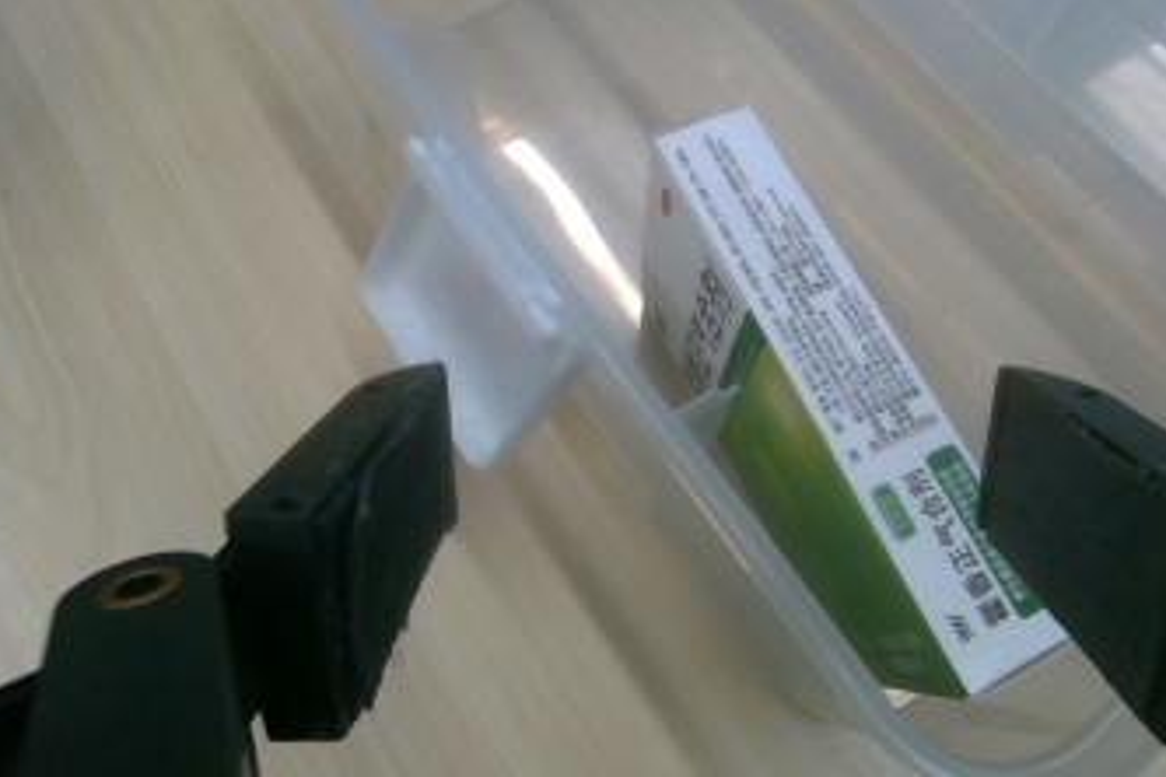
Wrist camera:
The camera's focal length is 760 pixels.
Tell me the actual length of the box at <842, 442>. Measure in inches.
My estimate is 5.3 inches.

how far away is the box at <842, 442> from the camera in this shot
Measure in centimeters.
The box at <842, 442> sits about 15.6 centimeters away.

